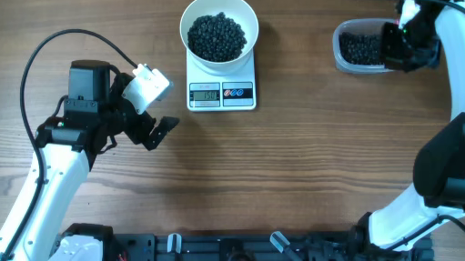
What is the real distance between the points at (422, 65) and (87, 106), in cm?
55.4
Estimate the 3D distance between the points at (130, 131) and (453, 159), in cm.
49.3
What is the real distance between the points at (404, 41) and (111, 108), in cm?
49.5
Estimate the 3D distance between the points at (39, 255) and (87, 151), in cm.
15.1
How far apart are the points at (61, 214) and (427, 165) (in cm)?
44.3
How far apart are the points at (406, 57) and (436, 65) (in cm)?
5.3
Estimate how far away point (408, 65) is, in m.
0.73
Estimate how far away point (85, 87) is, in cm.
60.6
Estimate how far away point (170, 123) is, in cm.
72.6
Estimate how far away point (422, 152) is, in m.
0.51
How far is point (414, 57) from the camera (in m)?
0.70
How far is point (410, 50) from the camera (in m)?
0.68
